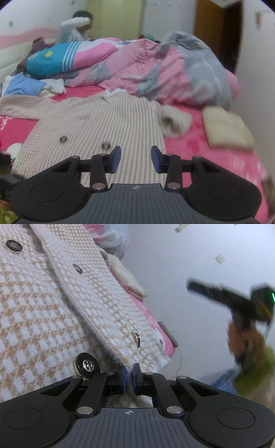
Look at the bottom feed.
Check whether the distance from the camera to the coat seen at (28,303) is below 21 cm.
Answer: yep
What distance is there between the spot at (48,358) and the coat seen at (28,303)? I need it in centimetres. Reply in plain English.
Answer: The spot at (48,358) and the coat seen at (28,303) are 4.9 cm apart.
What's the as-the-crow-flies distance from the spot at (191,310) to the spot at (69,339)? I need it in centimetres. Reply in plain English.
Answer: The spot at (69,339) lies at a distance from the spot at (191,310) of about 143.3 cm.
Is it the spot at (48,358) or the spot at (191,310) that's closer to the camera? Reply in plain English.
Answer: Of the spot at (48,358) and the spot at (191,310), the camera is closer to the spot at (48,358).
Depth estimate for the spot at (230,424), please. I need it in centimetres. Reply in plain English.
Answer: Measured from the camera, the spot at (230,424) is 4.9 cm away.
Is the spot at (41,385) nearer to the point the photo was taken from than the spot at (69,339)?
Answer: yep
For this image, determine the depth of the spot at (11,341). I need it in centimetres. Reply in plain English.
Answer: Relative to the camera, the spot at (11,341) sits at a depth of 7.4 cm.
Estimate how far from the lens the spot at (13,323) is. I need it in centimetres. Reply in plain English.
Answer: The distance between the lens and the spot at (13,323) is 8.0 cm.
